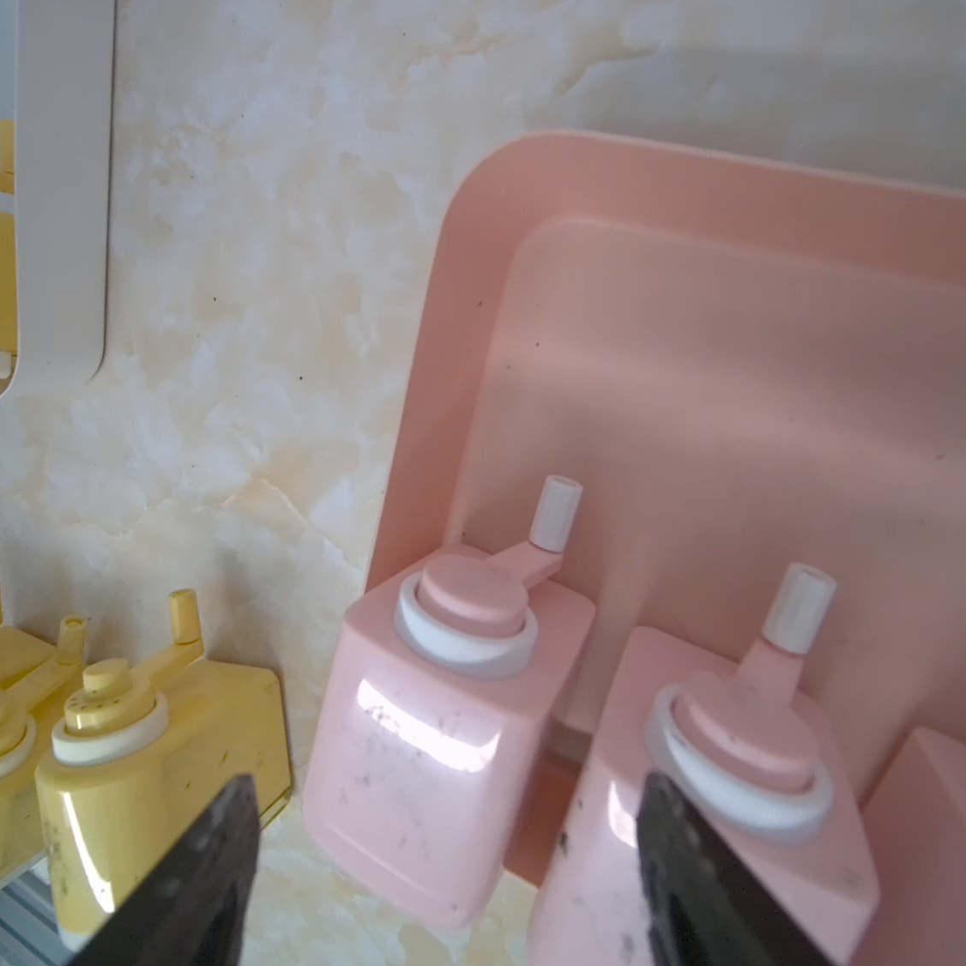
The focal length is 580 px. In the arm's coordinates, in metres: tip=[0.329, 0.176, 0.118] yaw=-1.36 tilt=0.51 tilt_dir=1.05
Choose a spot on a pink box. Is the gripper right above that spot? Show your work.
Pink box: at (891, 395)
Where the gripper would land: (503, 729)
Gap right in the picture ≈ 0.081 m
Gap up in the picture ≈ 0.067 m
Picture right, in the arm's axes = (cos(yaw), sin(yaw)) = (cos(-1.36), sin(-1.36)) = (0.209, -0.978)
Picture up, in the arm's axes = (-sin(yaw), cos(yaw)) = (0.978, 0.209)
Move = gap right * picture right + gap up * picture up = 0.081 * (0.209, -0.978) + 0.067 * (0.978, 0.209) = (0.082, -0.065) m
Target = tip + move = (0.329, 0.176) + (0.082, -0.065) = (0.411, 0.111) m
Distance to move = sqrt(0.082^2 + (-0.065)^2) = 0.105 m
Lined up (within 0.02 m)? 0.105 >= 0.02, so no
